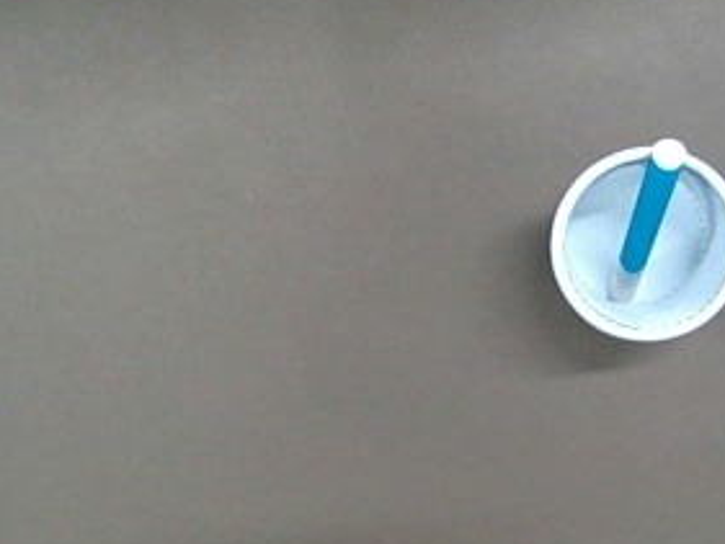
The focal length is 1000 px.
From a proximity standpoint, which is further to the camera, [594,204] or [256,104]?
[256,104]

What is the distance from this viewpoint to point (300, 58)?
0.58 metres

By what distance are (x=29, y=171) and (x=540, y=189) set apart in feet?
0.98

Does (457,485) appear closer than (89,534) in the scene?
Yes

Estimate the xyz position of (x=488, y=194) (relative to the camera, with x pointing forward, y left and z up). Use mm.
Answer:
(566, -72, 43)

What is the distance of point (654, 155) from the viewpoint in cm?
43.3

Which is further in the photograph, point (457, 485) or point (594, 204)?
point (457, 485)

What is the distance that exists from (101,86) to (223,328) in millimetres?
156

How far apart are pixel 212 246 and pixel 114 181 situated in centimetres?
6.9

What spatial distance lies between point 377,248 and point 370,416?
9.8 cm

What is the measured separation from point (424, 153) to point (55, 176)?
8.55 inches

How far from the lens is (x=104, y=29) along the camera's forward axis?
598mm

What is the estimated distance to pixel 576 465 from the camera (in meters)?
0.56

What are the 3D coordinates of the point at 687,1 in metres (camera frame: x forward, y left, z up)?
(0.544, -0.179, 0.149)

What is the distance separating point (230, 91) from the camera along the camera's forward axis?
587 mm

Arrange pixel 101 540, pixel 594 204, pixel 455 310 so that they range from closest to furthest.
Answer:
pixel 594 204 < pixel 455 310 < pixel 101 540

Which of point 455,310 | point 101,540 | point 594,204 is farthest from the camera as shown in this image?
point 101,540

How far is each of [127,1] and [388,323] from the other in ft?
0.78

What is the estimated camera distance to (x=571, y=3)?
554mm

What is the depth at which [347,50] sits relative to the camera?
57.5 centimetres

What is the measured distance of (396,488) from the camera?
0.58 meters

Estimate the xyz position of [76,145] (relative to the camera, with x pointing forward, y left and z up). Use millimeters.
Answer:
(604, 165, 72)

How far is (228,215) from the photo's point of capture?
0.59 m
